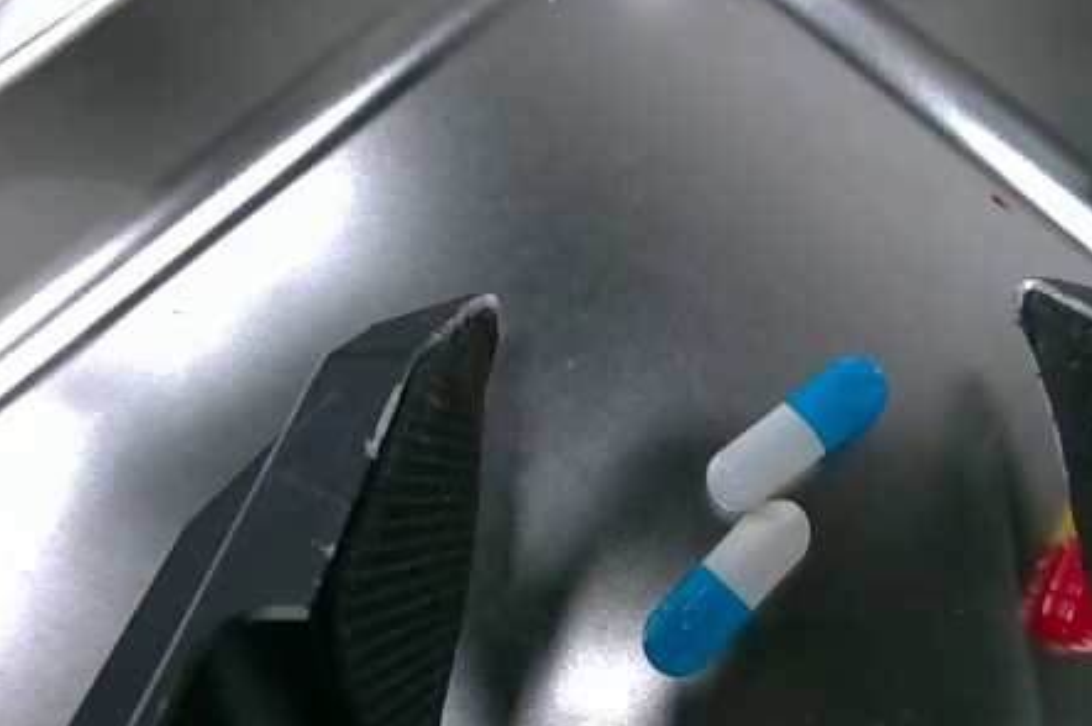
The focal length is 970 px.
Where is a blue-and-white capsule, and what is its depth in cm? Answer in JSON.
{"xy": [712, 601], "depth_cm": 10.1}
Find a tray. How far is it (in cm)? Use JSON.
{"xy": [658, 8], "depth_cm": 13.7}
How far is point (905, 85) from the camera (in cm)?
12.8
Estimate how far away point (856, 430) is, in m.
0.108
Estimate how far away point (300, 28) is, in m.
0.126
